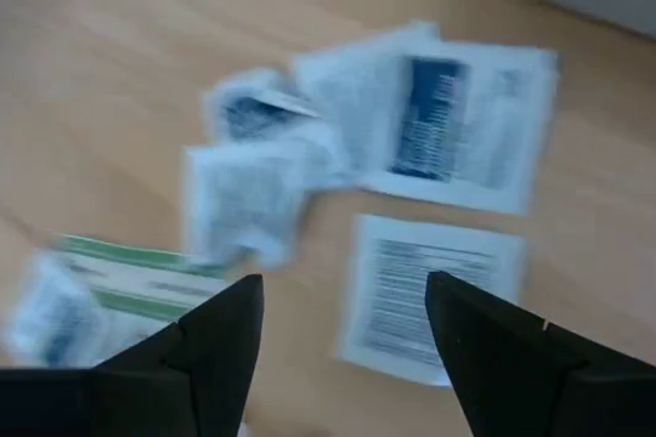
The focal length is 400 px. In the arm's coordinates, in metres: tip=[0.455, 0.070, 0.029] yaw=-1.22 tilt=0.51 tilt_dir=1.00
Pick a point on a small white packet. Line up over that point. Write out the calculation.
Small white packet: at (56, 329)
Where the gripper would land: (364, 275)
Offset right in the picture: about -0.136 m
Offset up in the picture: about -0.027 m
Picture right, in the arm's axes = (cos(yaw), sin(yaw)) = (cos(-1.22), sin(-1.22)) = (0.344, -0.939)
Picture up, in the arm's axes = (-sin(yaw), cos(yaw)) = (0.939, 0.344)
Move = offset right * picture right + offset up * picture up = -0.136 * (0.344, -0.939) + (-0.027) * (0.939, 0.344) = (-0.072, 0.118) m
New position = tip + move = (0.455, 0.070) + (-0.072, 0.118) = (0.383, 0.188) m
Distance to move = sqrt((-0.072)^2 + 0.118^2) = 0.138 m
Lined up before the move (within 0.02 m)? 0.138 >= 0.02, so no
